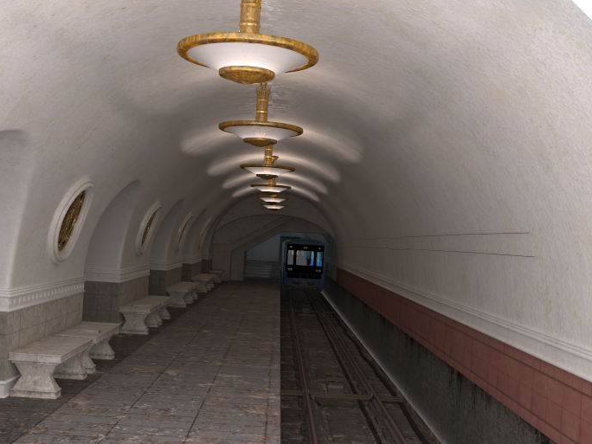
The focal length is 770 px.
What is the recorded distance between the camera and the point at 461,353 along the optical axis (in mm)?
10532

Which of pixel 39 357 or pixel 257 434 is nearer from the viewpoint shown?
pixel 257 434

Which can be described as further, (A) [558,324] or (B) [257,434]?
(B) [257,434]

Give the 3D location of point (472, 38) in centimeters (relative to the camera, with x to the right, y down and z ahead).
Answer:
(130, -135, 575)

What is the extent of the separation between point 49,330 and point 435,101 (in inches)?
233

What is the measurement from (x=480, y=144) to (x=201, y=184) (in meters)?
12.9

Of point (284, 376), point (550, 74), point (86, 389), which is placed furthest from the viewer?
point (284, 376)

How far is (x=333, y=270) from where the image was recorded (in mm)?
35761

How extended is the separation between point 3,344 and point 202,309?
11947 millimetres

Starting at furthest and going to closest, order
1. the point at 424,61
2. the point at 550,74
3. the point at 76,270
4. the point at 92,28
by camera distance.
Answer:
the point at 76,270 → the point at 424,61 → the point at 92,28 → the point at 550,74

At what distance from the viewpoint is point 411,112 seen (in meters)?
8.72

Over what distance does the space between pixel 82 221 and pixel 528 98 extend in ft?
22.5

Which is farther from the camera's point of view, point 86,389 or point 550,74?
point 86,389

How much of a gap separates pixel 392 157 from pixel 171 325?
696 centimetres

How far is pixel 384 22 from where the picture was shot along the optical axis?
6.50 m

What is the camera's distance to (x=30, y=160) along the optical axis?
795 cm

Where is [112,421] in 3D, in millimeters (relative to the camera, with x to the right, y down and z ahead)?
(-1884, 2048, 7750)

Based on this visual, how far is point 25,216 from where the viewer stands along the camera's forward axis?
8566 mm

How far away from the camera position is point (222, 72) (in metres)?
5.38

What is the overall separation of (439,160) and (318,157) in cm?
761

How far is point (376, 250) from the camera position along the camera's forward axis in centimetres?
1964

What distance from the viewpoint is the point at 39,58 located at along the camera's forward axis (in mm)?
6249

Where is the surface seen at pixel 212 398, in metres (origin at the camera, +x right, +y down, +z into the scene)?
(-1.01, 2.14, 9.20)
